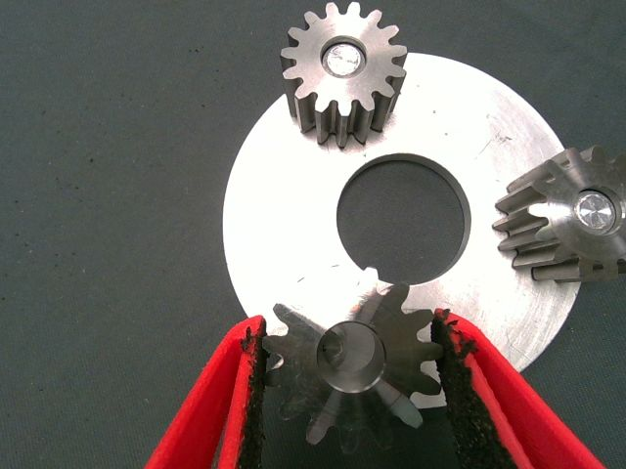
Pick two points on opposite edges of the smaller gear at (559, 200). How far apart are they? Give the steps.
Actual size ≈ 4.2 cm
Endpoints: (559, 153), (559, 280)
Apparent size = 280 - 153 = 127 px
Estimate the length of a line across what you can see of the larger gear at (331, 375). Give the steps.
Actual size ≈ 3.8 cm
Endpoints: (271, 385), (438, 358)
Apparent size = √((438 - 271)² + (385 - 358)²) = 169 px
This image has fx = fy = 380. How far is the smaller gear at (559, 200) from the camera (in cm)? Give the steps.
Distance from the camera = focal length × actual size / apparent size = 380 × 4.2 / 127 = 12.6 cm
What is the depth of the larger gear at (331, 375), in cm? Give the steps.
Distance from the camera = focal length × actual size / apparent size = 380 × 3.8 / 169 = 8.5 cm
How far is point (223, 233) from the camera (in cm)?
14.3
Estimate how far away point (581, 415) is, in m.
0.137
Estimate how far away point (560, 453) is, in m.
0.060
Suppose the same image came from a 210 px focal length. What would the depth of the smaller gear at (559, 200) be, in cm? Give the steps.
Distance from the camera = focal length × actual size / apparent size = 210 × 4.2 / 127 = 6.9 cm
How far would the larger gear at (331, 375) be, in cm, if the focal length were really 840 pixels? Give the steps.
Distance from the camera = focal length × actual size / apparent size = 840 × 3.8 / 169 = 18.9 cm
